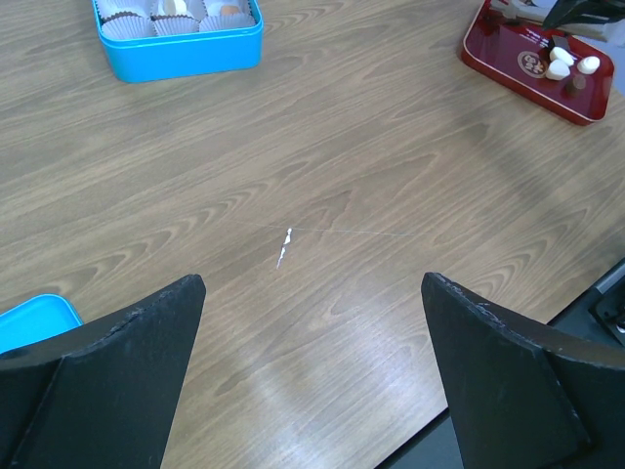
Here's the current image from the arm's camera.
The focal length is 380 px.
1. To bring the blue lid @ (44, 317) into the middle of the view after focusing on the small white scrap @ (287, 239), should I tell the operator to pan right or left?
left
2. If the wrist rolled 180 degrees so the camera is upside down, would the small white scrap @ (287, 239) show up to the left or right of the blue lid @ (44, 317)?
left
3. In a NumPy image array indexed as img[row, col] with row 0 at the top, is the row index of the small white scrap @ (287, 239) smaller than that of the blue lid @ (44, 317)?
yes
